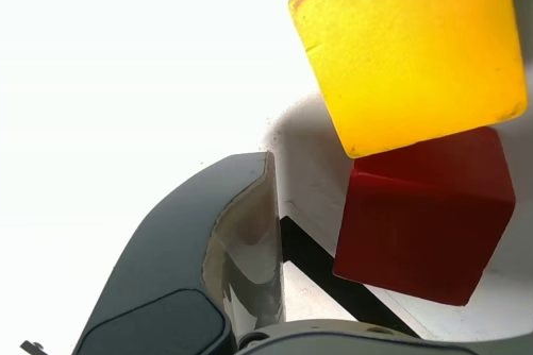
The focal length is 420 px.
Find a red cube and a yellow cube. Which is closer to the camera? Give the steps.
Red cube: pixel (425, 216), depth: about 10.6 cm
Yellow cube: pixel (412, 40), depth: about 8.3 cm
Depths: 8.3 < 10.6
Closer to the camera: yellow cube
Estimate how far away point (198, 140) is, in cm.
16.4
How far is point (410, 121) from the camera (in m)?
0.092
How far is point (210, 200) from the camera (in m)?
0.096
